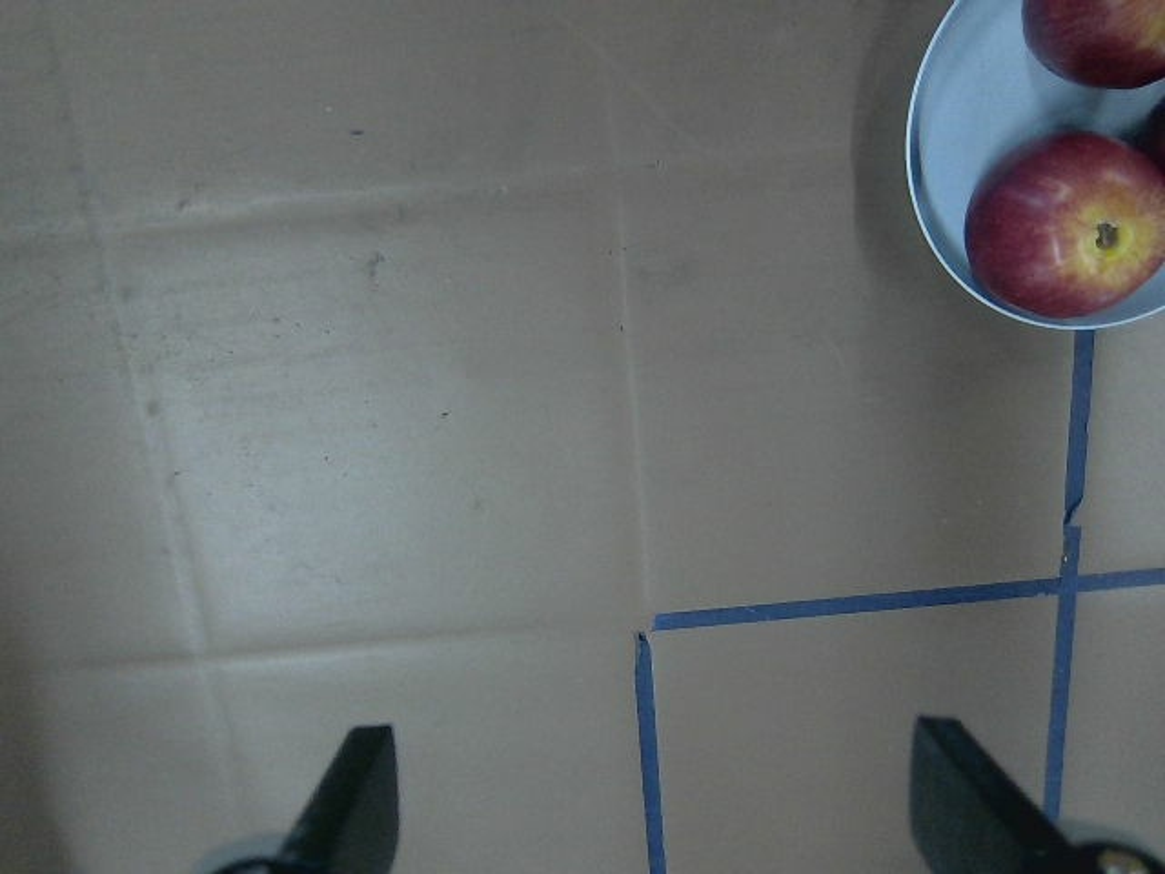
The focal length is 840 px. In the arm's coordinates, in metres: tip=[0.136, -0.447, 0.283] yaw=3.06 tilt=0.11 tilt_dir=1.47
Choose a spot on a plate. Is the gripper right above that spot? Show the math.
Plate: pixel (985, 99)
Going straight down, the gripper lands at: (612, 437)
Error right in the picture ≈ 0.175 m
Error up in the picture ≈ 0.163 m
Picture right, in the arm's axes = (cos(yaw), sin(yaw)) = (cos(3.06), sin(3.06)) = (-0.997, 0.082)
Picture up, in the arm's axes = (-sin(yaw), cos(yaw)) = (-0.082, -0.997)
Move = error right × picture right + error up × picture up = 0.175 × (-0.997, 0.082) + 0.163 × (-0.082, -0.997) = (-0.188, -0.148) m
New position = tip + move = (0.136, -0.447) + (-0.188, -0.148) = (-0.052, -0.595) m
Distance to move = √((-0.188)² + (-0.148)²) = 0.239 m
Lined up (within 0.02 m)? 0.239 ≥ 0.02, so no
